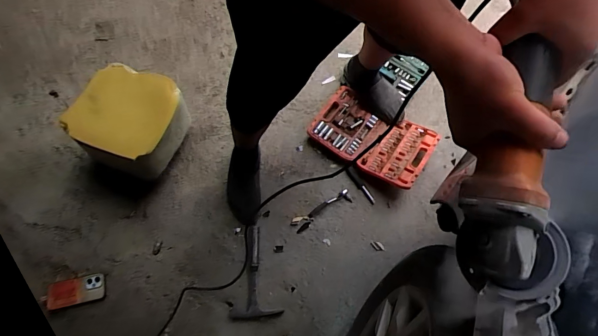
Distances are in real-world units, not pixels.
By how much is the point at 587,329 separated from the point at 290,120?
1041mm

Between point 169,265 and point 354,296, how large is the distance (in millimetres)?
560

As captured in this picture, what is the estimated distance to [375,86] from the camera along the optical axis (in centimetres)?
122.2

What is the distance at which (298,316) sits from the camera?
1.033m

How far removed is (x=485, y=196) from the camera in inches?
13.06

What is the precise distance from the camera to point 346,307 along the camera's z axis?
1059 mm

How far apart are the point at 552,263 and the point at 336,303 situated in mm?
781

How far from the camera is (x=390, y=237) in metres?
1.128

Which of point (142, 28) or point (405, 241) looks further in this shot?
point (142, 28)

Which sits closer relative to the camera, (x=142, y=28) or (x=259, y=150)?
(x=259, y=150)

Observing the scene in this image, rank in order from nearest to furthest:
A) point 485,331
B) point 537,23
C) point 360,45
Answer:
point 537,23, point 485,331, point 360,45

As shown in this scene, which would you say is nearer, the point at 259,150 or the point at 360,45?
the point at 259,150

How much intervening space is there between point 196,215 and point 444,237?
0.798m

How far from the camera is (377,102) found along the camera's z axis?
1.225 meters

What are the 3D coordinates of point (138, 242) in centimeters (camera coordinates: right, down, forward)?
(-48.1, 22.2, 106.4)

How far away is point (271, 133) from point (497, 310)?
36.78 inches

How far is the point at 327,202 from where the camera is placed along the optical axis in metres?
1.158

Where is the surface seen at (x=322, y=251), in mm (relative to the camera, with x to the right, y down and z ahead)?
(74, 261, 1110)

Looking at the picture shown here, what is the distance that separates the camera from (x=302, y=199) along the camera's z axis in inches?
45.40

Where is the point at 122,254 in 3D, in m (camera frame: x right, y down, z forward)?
(-0.516, 0.253, 1.037)

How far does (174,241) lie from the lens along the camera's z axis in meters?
1.078

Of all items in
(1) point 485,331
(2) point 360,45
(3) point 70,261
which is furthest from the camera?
(2) point 360,45

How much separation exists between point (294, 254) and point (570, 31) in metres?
0.910
